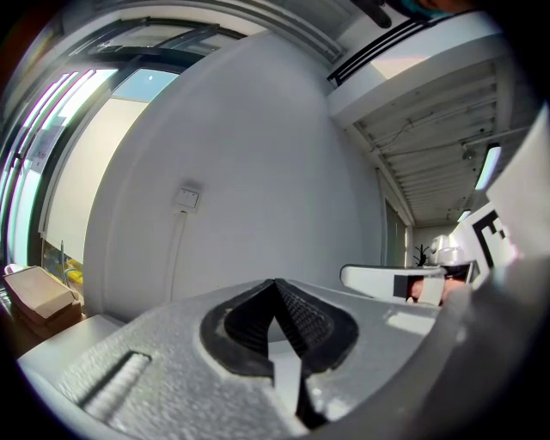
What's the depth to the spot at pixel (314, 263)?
Estimated at 68.4 cm.
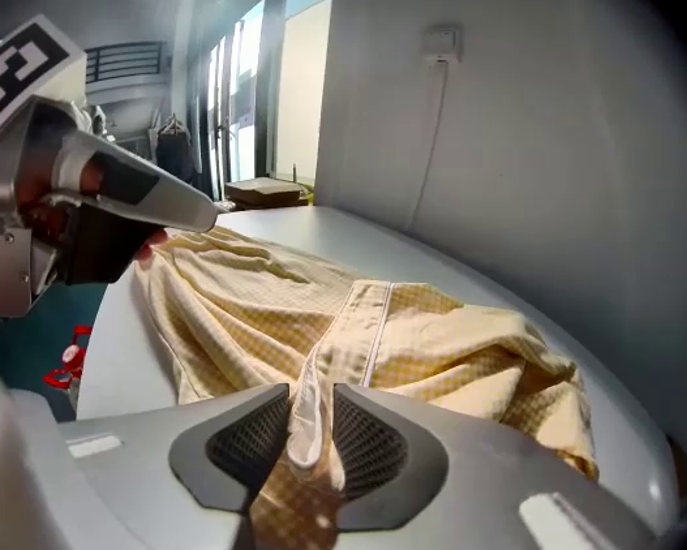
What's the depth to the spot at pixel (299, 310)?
Estimated at 18.6 cm.
